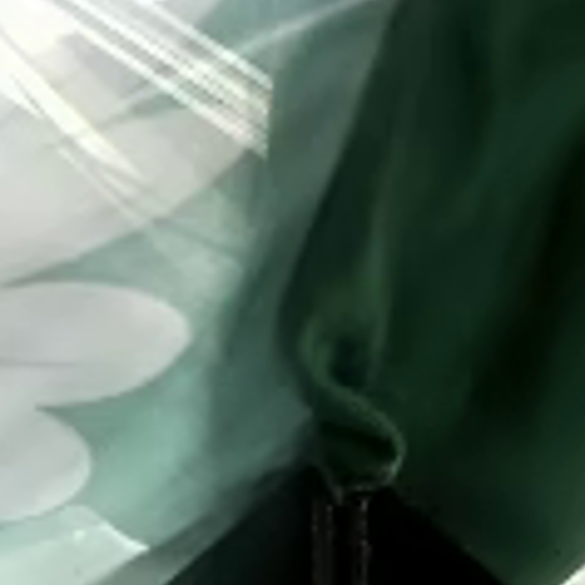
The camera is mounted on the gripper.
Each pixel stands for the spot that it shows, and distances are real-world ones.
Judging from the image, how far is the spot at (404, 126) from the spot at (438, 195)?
~0.4 in
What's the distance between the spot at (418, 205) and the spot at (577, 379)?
~1.2 in
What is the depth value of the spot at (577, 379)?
~5.9 in
